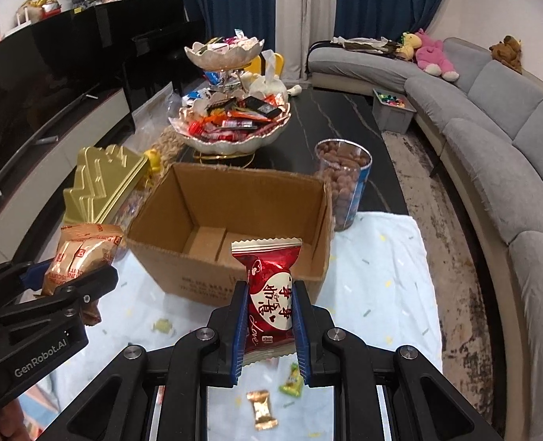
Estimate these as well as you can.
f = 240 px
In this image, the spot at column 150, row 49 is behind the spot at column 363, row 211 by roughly 31 in.
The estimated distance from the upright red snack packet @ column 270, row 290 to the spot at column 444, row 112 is 55 in.
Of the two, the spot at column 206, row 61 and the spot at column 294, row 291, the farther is the spot at column 206, row 61.
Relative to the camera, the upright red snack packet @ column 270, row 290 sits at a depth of 4 in.
